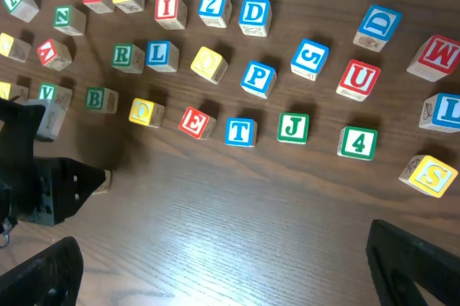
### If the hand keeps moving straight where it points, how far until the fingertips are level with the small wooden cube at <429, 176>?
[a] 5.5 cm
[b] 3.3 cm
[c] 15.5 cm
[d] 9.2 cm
c

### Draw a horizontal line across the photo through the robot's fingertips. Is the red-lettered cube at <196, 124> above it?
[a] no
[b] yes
b

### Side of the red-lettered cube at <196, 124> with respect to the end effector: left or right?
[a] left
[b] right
a

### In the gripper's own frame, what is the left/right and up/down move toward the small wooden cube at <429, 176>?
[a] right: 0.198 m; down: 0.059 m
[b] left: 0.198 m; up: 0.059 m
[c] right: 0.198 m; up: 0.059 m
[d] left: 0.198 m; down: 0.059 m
a

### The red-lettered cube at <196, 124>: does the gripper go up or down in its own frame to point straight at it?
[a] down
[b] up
a

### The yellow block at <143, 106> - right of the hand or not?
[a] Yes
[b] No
b

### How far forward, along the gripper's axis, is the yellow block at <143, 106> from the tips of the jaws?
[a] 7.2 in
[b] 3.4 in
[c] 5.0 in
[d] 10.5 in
d

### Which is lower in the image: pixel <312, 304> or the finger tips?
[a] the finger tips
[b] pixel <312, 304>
b

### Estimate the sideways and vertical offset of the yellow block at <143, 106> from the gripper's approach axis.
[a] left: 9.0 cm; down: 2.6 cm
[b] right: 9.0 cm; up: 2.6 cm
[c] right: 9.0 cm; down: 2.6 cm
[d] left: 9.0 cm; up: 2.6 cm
a

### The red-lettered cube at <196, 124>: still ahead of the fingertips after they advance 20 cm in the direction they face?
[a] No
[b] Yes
b

